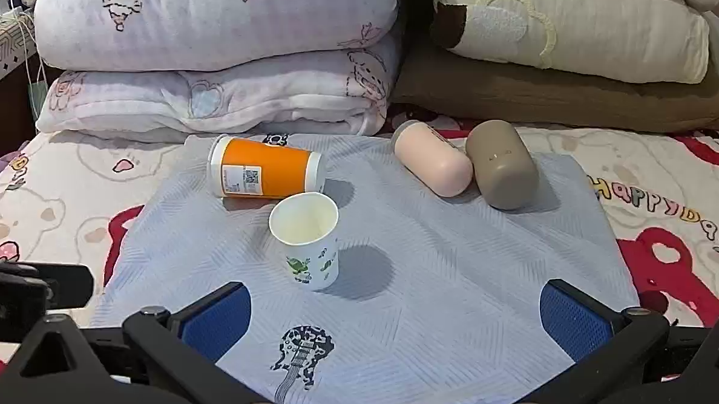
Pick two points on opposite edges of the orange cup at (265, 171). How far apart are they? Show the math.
Real span: about 6.2 cm
Endpoints: (265, 197), (266, 144)
Span in the image = sqrt((266 - 265)^2 + (197 - 144)^2) = 53 px
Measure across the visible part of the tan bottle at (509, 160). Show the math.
Real span: about 6.9 cm
Endpoints: (475, 175), (529, 153)
Span in the image = sqrt((529 - 475)^2 + (175 - 153)^2) = 58 px
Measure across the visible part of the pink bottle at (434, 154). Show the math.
Real span: about 5.7 cm
Endpoints: (417, 176), (446, 140)
Span in the image = sqrt((446 - 417)^2 + (176 - 140)^2) = 46 px
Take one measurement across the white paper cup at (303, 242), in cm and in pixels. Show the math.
Real span: about 9.1 cm
Endpoints: (303, 193), (304, 286)
Span in the image = sqrt((304 - 303)^2 + (286 - 193)^2) = 93 px
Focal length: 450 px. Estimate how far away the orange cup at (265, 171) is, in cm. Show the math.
Distance = focal length * real span / span in the image = 450 * 6.2 / 53 = 52.6 cm
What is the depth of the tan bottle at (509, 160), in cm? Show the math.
Distance = focal length * real span / span in the image = 450 * 6.9 / 58 = 53.5 cm
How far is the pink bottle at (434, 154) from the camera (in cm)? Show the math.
Distance = focal length * real span / span in the image = 450 * 5.7 / 46 = 55.8 cm
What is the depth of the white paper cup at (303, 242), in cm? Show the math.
Distance = focal length * real span / span in the image = 450 * 9.1 / 93 = 44.0 cm
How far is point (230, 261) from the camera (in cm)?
45.7
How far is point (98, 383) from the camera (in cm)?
5.5
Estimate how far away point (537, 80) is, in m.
0.682
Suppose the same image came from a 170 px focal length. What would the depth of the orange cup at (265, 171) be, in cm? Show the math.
Distance = focal length * real span / span in the image = 170 * 6.2 / 53 = 19.9 cm
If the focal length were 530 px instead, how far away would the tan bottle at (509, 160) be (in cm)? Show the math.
Distance = focal length * real span / span in the image = 530 * 6.9 / 58 = 63.1 cm
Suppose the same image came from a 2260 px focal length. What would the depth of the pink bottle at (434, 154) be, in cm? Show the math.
Distance = focal length * real span / span in the image = 2260 * 5.7 / 46 = 280.0 cm
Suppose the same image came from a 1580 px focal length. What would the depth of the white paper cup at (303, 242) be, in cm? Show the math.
Distance = focal length * real span / span in the image = 1580 * 9.1 / 93 = 154.6 cm
